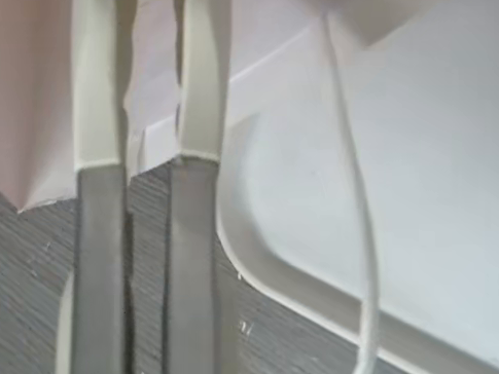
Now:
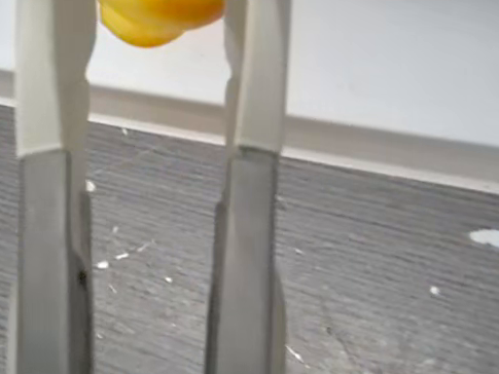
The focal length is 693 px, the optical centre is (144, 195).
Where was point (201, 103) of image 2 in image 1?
out of view
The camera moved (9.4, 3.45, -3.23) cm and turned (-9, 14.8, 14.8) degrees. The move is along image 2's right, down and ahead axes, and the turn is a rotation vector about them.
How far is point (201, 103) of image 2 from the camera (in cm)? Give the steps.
Match in image 1: out of view, so can't triangulate
Depth by eye ~ 22.5 cm
